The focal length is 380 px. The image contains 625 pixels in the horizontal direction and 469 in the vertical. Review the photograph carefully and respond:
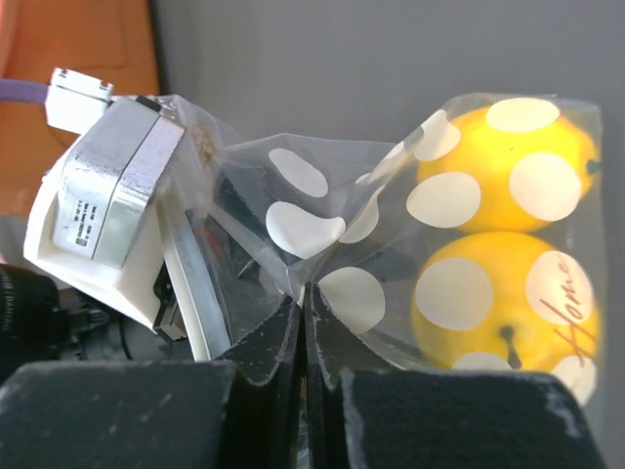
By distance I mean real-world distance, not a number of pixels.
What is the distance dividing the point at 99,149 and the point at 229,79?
30.3 centimetres

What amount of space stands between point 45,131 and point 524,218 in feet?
1.176

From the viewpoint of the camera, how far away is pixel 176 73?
16.74 inches

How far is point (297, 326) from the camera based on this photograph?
9.9 cm

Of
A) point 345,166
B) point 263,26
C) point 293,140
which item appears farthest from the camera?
point 263,26

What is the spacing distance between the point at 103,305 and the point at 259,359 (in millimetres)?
137

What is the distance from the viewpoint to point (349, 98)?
302 millimetres

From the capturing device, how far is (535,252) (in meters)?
0.167

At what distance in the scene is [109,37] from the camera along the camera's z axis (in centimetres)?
35.7

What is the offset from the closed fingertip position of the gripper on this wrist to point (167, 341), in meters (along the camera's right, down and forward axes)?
(-0.055, 0.022, 0.004)

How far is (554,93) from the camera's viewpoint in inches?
8.94

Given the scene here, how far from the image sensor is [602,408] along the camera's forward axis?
195 millimetres

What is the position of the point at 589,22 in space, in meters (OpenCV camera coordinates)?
(0.163, -0.126, 0.223)

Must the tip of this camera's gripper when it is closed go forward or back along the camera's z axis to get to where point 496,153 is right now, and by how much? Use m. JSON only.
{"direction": "forward", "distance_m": 0.030}

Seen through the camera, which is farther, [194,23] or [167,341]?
[194,23]

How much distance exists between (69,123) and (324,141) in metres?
0.209

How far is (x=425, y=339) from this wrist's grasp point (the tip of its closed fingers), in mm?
62

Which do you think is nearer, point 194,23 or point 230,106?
point 230,106

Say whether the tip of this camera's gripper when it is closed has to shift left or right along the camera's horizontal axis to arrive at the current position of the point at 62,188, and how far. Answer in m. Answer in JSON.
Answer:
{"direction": "left", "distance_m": 0.066}

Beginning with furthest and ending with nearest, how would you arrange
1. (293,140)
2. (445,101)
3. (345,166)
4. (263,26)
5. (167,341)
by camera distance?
1. (263,26)
2. (293,140)
3. (345,166)
4. (445,101)
5. (167,341)

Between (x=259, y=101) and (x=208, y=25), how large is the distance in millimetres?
131

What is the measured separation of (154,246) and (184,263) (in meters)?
0.012

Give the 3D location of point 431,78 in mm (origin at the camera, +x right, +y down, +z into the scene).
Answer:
(84, -112, 269)

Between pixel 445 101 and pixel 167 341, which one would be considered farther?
pixel 445 101

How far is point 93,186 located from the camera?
0.105m

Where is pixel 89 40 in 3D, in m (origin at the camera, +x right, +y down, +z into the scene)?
(-0.196, -0.173, 0.332)

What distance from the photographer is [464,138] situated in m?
0.188
